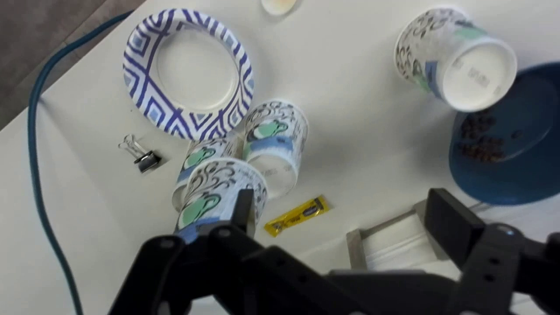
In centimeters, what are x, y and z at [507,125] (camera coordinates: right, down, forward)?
(29.2, -4.5, 41.6)

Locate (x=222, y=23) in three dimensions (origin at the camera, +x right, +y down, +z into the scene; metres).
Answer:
(-0.068, -0.158, 0.370)

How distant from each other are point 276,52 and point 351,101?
113 millimetres

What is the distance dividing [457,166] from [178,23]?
0.370m

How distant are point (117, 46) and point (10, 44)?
1.273 metres

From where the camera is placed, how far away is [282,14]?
1.187 feet

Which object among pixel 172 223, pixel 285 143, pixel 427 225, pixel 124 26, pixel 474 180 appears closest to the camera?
pixel 427 225

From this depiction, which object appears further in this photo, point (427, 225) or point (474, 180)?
point (474, 180)

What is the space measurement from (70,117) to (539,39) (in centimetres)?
59.4

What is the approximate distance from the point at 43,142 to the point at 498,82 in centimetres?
56.9

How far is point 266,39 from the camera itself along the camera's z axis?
377mm

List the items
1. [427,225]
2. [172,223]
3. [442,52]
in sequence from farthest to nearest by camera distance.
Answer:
[172,223] → [442,52] → [427,225]

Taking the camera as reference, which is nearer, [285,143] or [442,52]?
[442,52]

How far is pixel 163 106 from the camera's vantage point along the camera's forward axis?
41.0 cm

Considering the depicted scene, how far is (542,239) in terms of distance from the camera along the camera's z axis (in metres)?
0.415

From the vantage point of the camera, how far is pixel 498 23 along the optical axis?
0.356 metres

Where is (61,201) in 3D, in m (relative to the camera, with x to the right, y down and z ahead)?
(-0.364, 0.069, 0.528)

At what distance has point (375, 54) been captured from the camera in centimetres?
38.0

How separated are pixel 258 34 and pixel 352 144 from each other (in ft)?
0.626

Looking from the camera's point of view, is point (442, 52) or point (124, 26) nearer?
point (442, 52)

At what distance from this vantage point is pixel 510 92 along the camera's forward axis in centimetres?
39.4

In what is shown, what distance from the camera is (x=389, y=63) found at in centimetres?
38.5

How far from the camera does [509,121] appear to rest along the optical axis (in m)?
0.413
